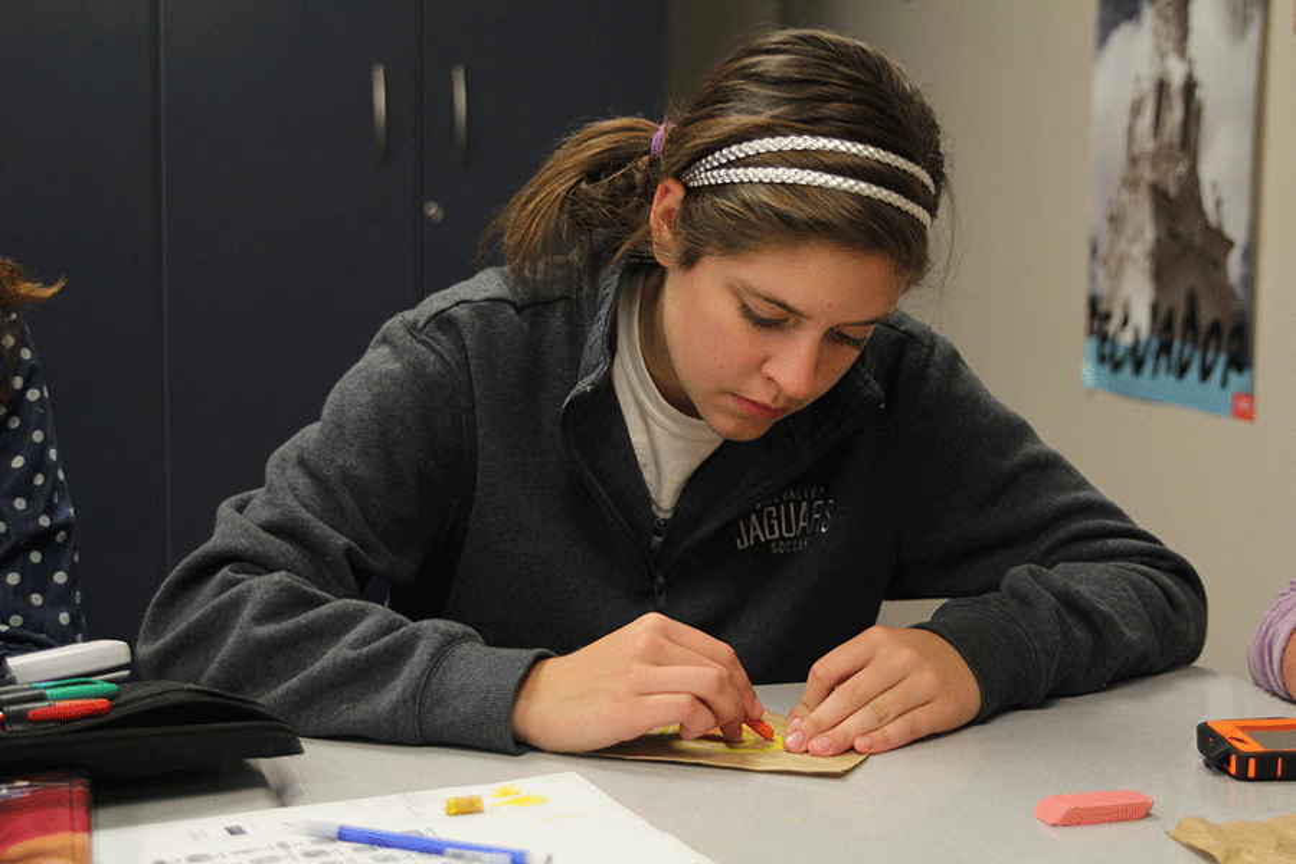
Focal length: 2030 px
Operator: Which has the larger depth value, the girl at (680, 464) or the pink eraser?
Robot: The girl
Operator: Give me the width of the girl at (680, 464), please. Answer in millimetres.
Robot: About 401 millimeters
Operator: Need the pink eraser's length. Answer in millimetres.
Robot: About 59 millimeters
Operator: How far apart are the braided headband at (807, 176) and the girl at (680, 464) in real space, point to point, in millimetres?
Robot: About 248 millimeters
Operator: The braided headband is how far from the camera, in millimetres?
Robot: About 1194 millimeters
